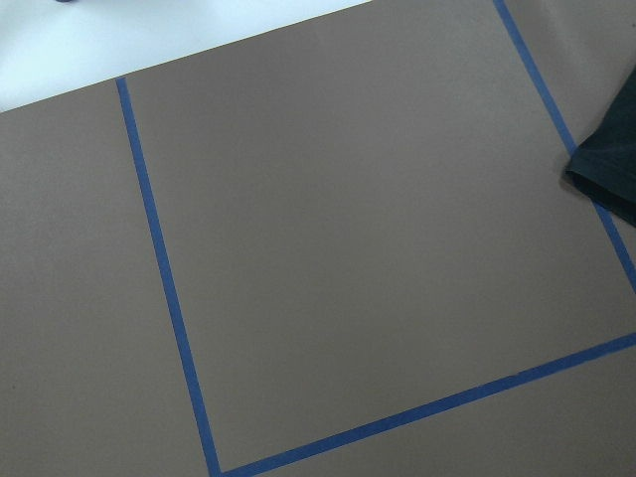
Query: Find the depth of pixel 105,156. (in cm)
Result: ~45.9 centimeters
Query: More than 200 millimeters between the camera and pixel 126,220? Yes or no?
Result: Yes
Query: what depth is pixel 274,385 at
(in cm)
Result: ~40.4 centimeters
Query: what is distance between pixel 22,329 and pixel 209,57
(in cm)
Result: ~32.0 centimeters
